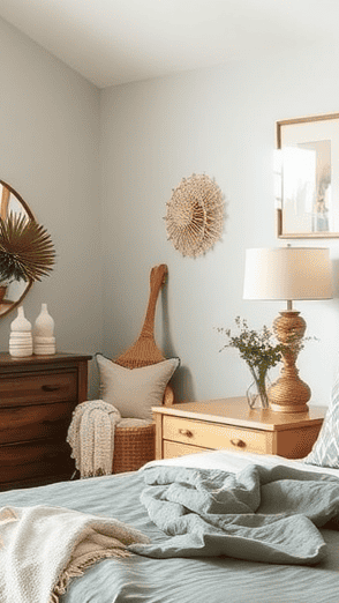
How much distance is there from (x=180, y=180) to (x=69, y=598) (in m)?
3.32

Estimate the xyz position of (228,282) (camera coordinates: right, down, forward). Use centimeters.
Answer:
(29, -9, 525)

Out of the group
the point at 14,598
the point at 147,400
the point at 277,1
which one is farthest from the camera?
the point at 147,400

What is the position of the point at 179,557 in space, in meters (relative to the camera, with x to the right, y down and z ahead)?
(0.02, 0.62, 2.61)

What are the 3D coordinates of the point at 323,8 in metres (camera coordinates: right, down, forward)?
(0.64, -1.22, 4.47)

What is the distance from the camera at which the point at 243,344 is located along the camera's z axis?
4.63 metres

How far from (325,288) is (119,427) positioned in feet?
4.26

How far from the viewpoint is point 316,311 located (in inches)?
189

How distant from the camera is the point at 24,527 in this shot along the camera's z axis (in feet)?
9.12

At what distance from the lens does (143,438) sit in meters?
5.15

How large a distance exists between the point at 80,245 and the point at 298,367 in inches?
65.5

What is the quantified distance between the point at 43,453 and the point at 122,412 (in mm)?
442

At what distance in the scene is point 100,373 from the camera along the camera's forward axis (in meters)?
5.54

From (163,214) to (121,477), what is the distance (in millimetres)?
2339

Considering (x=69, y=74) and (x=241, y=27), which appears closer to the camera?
(x=241, y=27)

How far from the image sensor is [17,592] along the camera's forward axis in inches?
101

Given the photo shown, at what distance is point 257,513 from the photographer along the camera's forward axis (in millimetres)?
2915

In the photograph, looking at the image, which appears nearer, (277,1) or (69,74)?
(277,1)

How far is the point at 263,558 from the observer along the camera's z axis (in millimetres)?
2553

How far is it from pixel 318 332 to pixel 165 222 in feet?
4.00

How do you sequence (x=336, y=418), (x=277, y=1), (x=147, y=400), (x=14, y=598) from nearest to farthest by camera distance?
(x=14, y=598)
(x=336, y=418)
(x=277, y=1)
(x=147, y=400)

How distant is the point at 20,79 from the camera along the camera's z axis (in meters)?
5.73

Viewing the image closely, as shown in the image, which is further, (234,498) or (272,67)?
(272,67)
